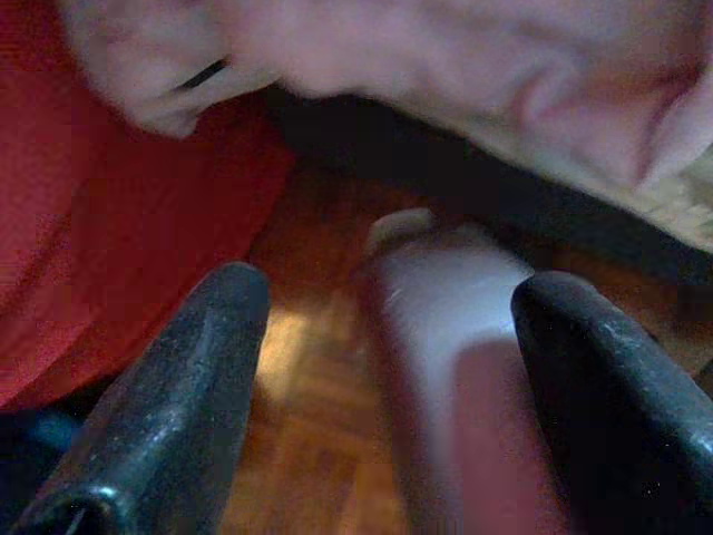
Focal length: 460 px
- How far away from the viewer does the floor located at <301, 447> sit (centimetres)?
- 54.2 cm.
- Would you say the spot at <217, 321> is behind the spot at <162, 305>, depth-wise, from the camera's view?
- No.
- Camera distance of the spot at <387, 19> (centimetres)?
- Its depth is about 15.8 cm.
- Camera distance of the spot at <368, 504> (centimetres)?
- I'd say 53.8 cm.
- How far is the floor located at <301, 447> to the spot at <602, 409> (centimetres)?
- Somewhere around 52.7 cm.
